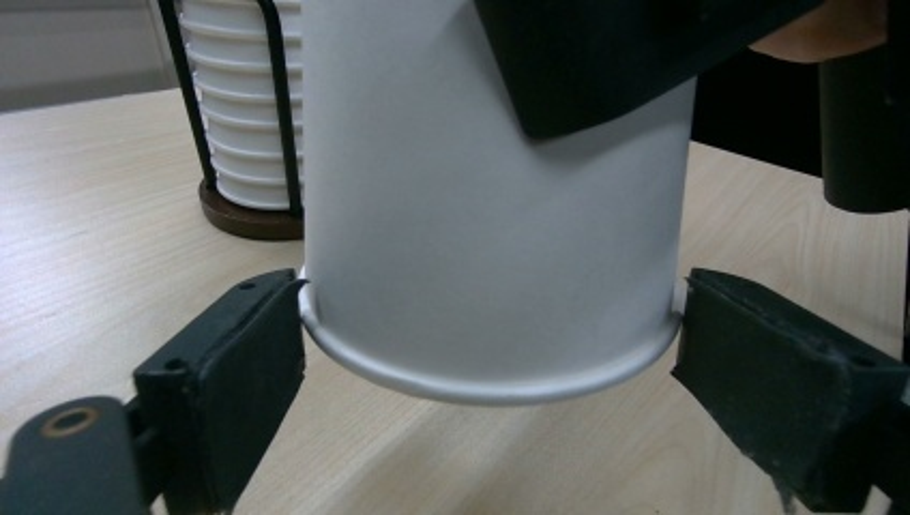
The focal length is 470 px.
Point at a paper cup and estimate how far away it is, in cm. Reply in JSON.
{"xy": [494, 239], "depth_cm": 6.9}
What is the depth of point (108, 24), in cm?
129.6
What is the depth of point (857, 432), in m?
0.061
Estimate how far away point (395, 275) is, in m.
0.075
